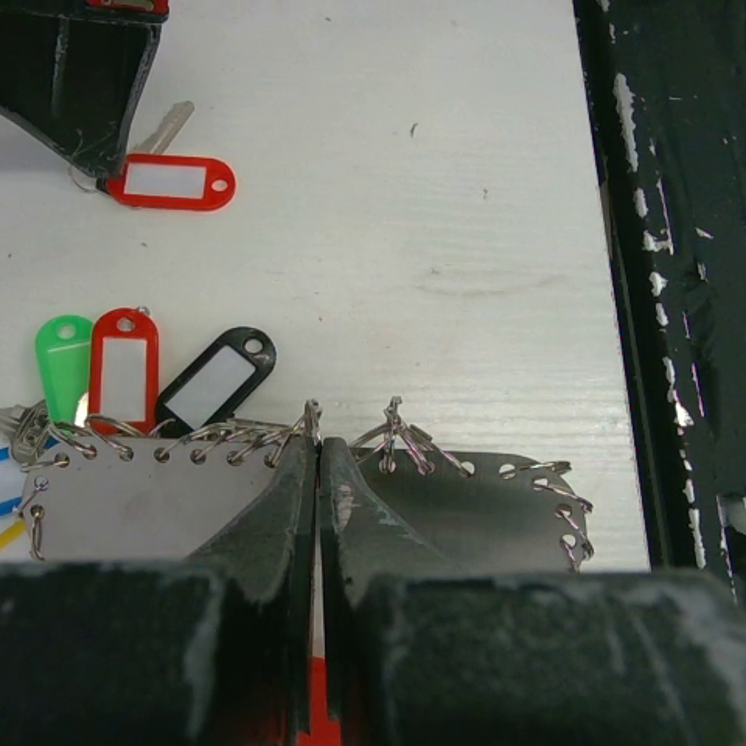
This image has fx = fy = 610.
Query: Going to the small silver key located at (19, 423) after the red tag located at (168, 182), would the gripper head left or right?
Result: left
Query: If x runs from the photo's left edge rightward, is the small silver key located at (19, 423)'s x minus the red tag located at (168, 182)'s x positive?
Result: no
